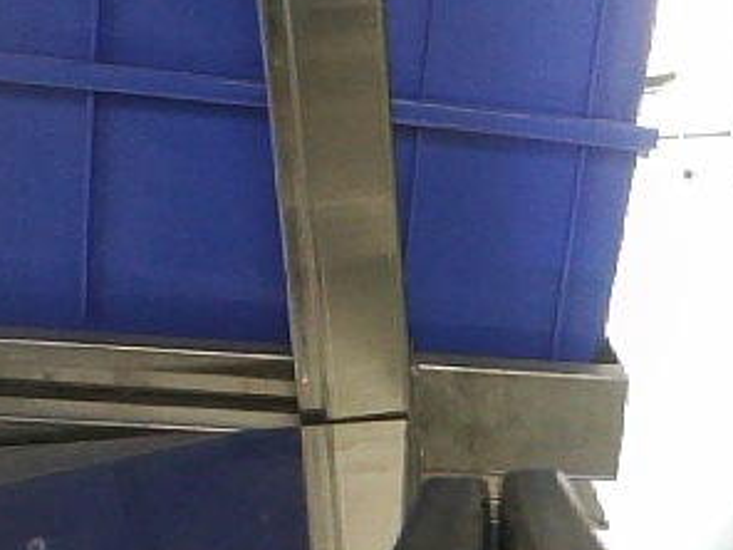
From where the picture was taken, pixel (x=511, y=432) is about 29 in away.
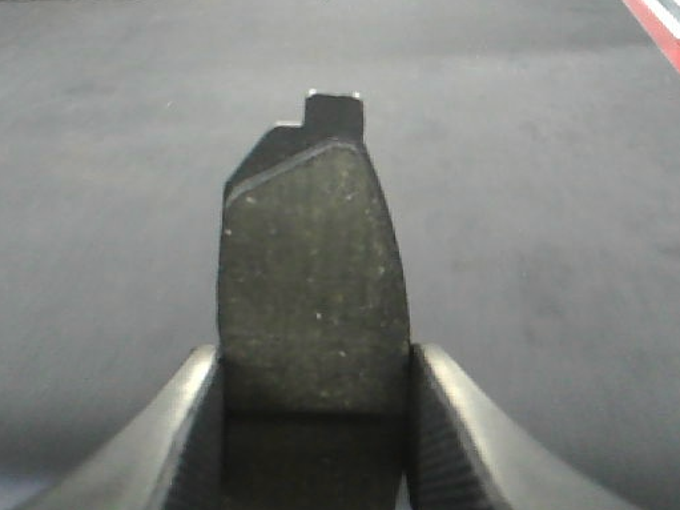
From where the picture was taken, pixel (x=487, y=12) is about 38 in away.
